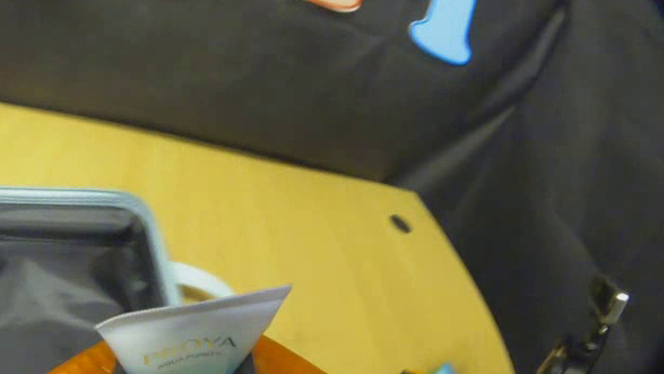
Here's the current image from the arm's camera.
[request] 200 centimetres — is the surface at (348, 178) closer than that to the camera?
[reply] yes
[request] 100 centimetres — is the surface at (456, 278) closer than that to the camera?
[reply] yes
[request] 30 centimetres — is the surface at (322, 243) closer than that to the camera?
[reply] no
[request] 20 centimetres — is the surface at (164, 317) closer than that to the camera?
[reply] yes
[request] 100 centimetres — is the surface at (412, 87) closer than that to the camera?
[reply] yes
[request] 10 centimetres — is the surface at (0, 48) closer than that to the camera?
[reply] no
